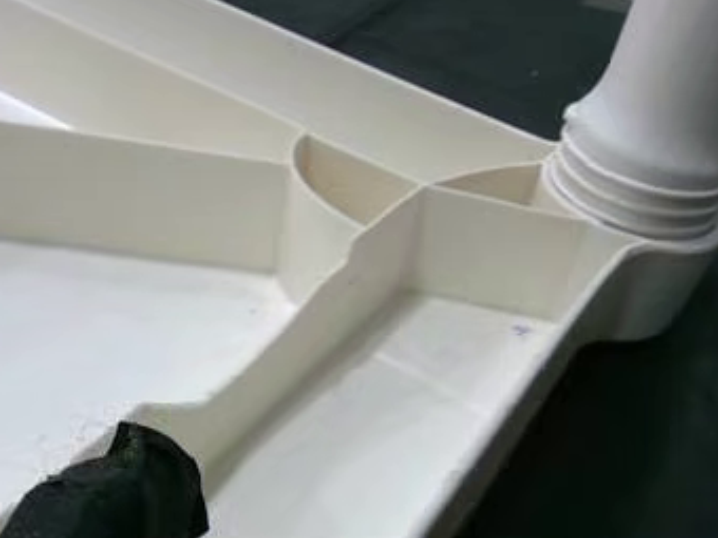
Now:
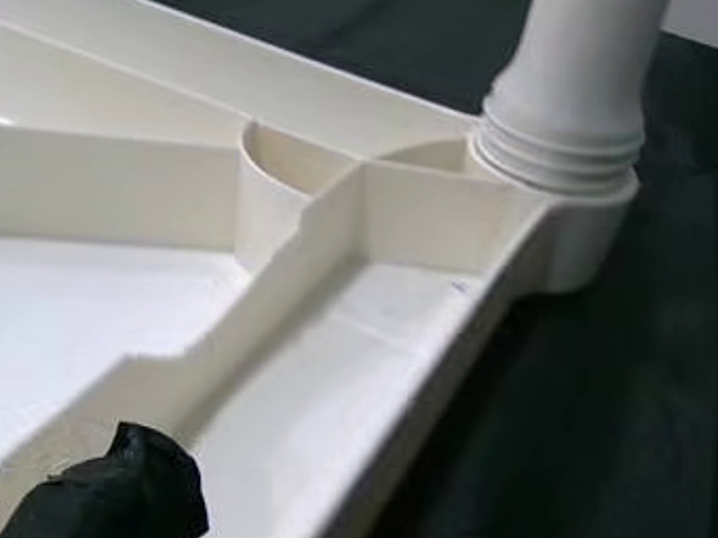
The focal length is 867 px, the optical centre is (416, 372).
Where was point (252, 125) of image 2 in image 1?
[304, 139]
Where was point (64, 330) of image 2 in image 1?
[98, 358]
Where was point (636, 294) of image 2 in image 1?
[703, 341]
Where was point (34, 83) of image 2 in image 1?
[67, 70]
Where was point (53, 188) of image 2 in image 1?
[90, 196]
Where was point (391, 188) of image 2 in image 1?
[454, 216]
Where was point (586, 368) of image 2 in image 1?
[655, 427]
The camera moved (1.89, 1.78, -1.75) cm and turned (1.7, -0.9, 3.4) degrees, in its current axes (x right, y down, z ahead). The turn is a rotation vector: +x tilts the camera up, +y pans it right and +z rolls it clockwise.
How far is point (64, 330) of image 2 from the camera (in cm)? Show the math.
Match in image 1: (98, 358)
Lens distortion: small
Corrected for the turn = (98, 358) rotated by (-1.7, 0.9, -3.4) degrees = (114, 402)
Shift in y = 402 - 330 = 72 px
Pixels from centre = 402 - 372 = 30 px
Depth = (focal length × move down - pixels from centre × move ahead) / shift = (867 × 1.78 - 30 × (-1.75)) / 72 = (1543.26 - (-52.5)) / 72 = 1595.76 / 72 = 22.2 cm
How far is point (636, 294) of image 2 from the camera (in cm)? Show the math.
Match in image 1: (703, 341)
Lens distortion: small
Corrected for the turn = (703, 341) rotated by (-1.7, 0.9, -3.4) degrees = (716, 349)
Shift in x = 716 - 636 = 80 px
Pixels from centre = 716 - 416 = 300 px
Depth = (focal length × move right - pixels from centre × move ahead) / shift = (867 × 1.89 - 300 × (-1.75)) / 80 = (1638.63 - (-525)) / 80 = 2163.63 / 80 = 27.0 cm
